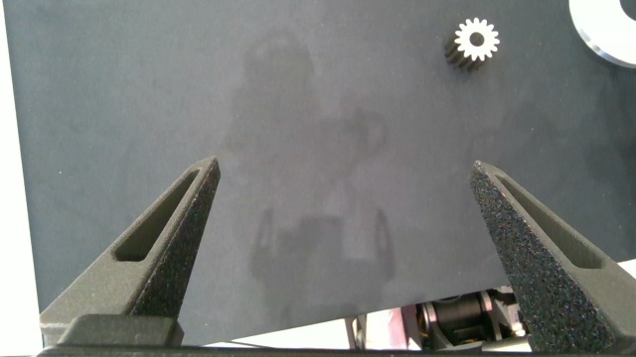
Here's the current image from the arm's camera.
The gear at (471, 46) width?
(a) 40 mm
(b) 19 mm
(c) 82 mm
(a)
